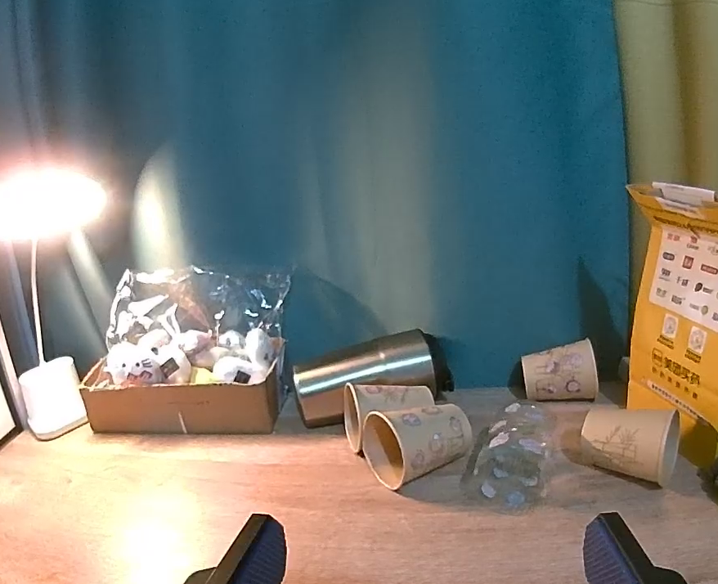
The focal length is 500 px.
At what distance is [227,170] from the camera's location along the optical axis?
581 mm

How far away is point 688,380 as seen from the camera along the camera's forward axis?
0.385m

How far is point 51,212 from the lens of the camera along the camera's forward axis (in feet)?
1.767

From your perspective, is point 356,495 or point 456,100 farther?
point 456,100

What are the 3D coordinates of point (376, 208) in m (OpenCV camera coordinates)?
(0.019, -0.097, 0.583)

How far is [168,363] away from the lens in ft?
1.788

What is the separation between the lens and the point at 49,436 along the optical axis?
55.9cm

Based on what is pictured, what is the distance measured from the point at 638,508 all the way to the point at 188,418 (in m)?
0.478

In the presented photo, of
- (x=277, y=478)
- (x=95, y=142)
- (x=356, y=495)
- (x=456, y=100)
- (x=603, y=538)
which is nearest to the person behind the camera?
(x=603, y=538)

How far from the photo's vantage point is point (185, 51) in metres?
0.534

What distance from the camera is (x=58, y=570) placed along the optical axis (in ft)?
1.091

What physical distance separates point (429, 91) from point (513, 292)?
0.254 metres

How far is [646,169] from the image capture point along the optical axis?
51.7cm

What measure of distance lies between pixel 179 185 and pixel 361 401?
1.139 feet

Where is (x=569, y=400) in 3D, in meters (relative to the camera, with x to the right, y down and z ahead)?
(0.247, 0.123, 0.547)

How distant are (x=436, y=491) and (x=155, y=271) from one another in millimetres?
429

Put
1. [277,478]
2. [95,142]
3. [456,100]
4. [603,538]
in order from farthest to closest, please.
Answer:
[95,142] > [456,100] > [277,478] > [603,538]

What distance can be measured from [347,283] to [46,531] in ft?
1.458

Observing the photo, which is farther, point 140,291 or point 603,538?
point 140,291

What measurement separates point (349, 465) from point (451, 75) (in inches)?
16.81

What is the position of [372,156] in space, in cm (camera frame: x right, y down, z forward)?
(1.2, -15.5, 56.3)

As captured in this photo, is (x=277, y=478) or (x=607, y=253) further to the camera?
(x=607, y=253)

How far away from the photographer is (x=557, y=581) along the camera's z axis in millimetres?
290
